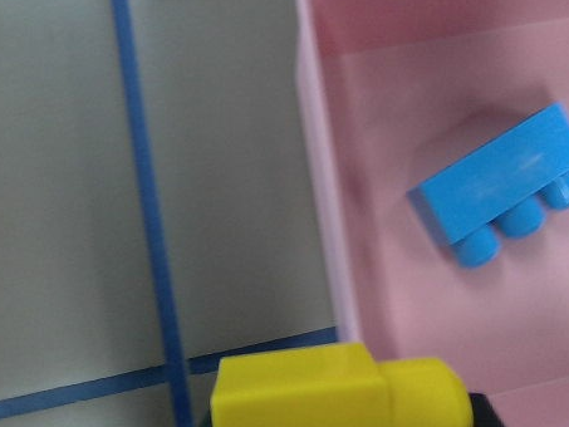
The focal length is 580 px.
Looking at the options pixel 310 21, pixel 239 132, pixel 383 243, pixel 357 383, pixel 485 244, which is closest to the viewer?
pixel 357 383

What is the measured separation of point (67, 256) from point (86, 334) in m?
0.046

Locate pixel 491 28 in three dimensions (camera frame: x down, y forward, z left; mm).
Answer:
(-111, 343, -124)

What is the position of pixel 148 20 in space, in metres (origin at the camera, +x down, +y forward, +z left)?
(-0.119, 0.361, 0.083)

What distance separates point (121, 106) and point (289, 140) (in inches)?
4.06

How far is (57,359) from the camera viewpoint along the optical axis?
33.4 cm

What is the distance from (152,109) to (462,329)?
226 mm

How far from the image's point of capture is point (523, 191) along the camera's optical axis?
314 mm

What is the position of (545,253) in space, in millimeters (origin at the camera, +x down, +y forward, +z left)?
(24, 346, -158)

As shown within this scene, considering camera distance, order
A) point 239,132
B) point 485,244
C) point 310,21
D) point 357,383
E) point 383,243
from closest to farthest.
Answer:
point 357,383, point 310,21, point 485,244, point 383,243, point 239,132

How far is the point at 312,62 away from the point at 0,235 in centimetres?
21.1

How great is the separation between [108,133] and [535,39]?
265 millimetres

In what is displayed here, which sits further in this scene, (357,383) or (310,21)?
(310,21)

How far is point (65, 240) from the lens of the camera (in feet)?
1.124

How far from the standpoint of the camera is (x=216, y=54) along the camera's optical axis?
14.25 inches

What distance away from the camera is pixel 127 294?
343 mm

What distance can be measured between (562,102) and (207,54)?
8.66 inches

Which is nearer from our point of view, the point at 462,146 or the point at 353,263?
the point at 353,263

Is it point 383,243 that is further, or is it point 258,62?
point 258,62

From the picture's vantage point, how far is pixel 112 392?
334mm

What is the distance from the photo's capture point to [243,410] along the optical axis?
124 mm

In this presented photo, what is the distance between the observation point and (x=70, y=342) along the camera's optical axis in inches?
13.24

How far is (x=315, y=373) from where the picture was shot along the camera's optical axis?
13.1cm
